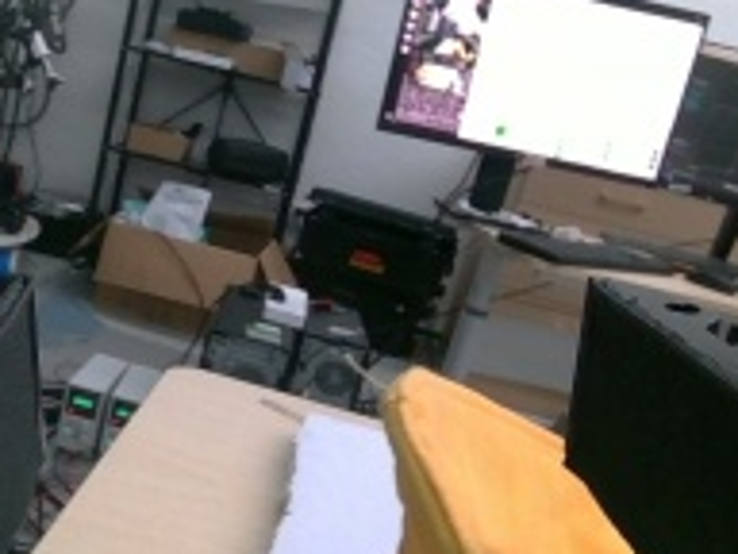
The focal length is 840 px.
distance camera to pixel (x=155, y=251) ... 260 centimetres.
pixel (x=313, y=213) or pixel (x=701, y=48) farther away ... Pixel (x=313, y=213).
camera-to-pixel (x=270, y=67) distance ... 308 centimetres.
pixel (x=9, y=225) distance from lens ... 278 centimetres.
pixel (x=413, y=328) depth estimate ... 301 centimetres.
distance camera to pixel (x=124, y=63) ... 325 centimetres.
